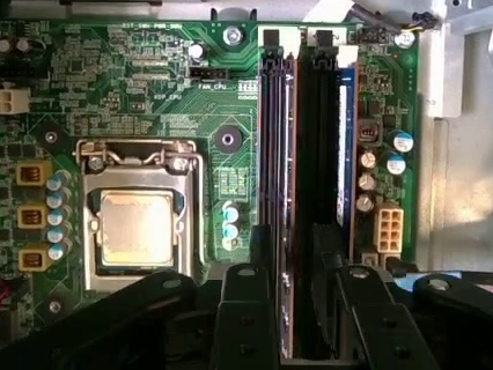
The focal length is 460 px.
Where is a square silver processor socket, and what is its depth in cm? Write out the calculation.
Position in the image: (135, 216)
Endpoints: (137, 190), (137, 266)
Size in pixels = 266 - 190 = 76 px
Physical size ≈ 3.3 cm
Depth = focal length × physical size / size in pixels = 460 × 3.3 / 76 = 20.0 cm
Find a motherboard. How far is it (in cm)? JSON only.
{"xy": [76, 156], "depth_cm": 18.8}
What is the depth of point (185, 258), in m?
0.194
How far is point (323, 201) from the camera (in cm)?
16.9
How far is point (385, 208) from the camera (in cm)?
18.6
